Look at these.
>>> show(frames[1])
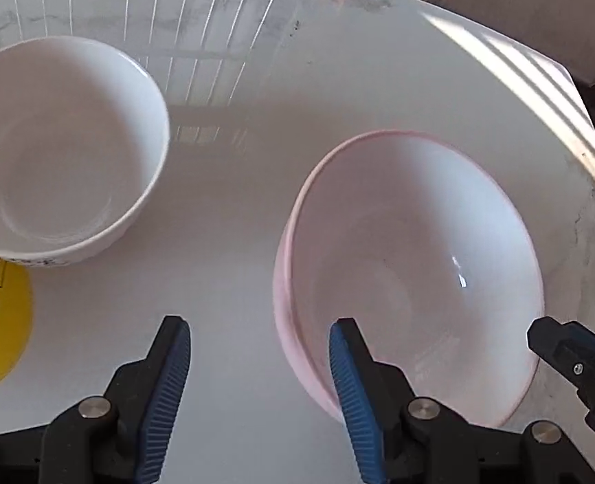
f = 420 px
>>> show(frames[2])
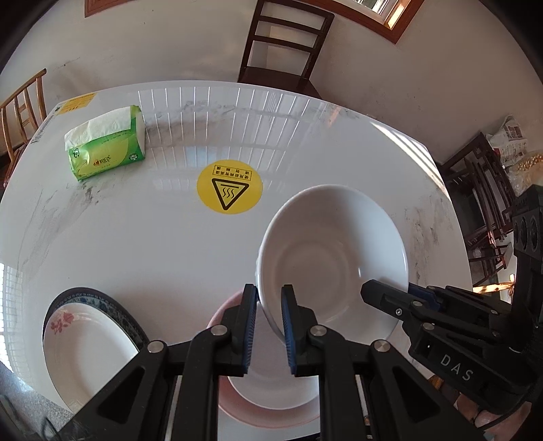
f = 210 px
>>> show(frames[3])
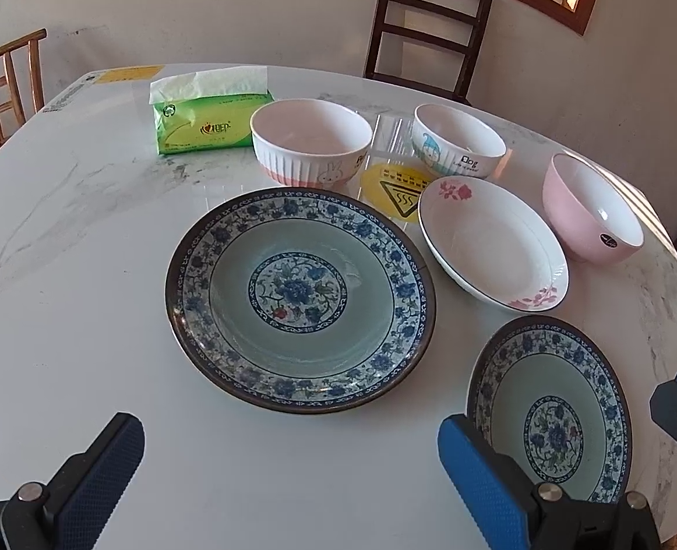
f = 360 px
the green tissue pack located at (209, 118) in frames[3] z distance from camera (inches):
13.0
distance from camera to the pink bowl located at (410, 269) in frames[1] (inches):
9.1
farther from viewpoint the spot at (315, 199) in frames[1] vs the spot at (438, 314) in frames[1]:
spot at (438, 314) in frames[1]
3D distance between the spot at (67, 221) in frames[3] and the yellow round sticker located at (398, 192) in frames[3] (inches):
13.5
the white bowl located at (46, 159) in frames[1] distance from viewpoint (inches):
8.1
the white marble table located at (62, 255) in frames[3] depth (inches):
9.9
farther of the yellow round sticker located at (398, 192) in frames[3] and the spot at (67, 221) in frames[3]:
yellow round sticker located at (398, 192) in frames[3]
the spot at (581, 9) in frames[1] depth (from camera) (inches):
44.2
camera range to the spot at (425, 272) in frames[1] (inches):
9.0
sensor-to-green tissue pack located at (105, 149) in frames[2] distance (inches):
8.6
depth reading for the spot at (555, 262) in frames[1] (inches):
13.6
